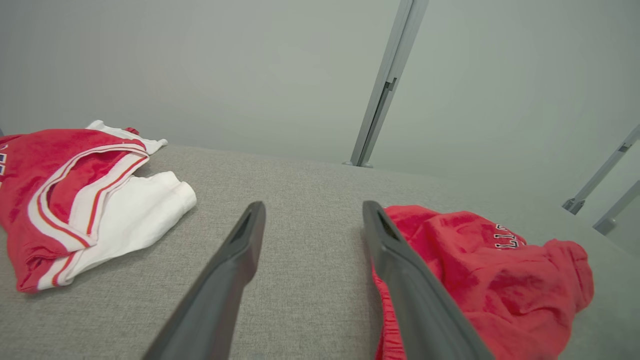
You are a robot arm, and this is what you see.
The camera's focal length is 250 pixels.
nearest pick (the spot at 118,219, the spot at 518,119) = the spot at 118,219
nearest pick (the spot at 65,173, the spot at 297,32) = the spot at 65,173
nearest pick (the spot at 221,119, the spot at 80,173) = the spot at 80,173
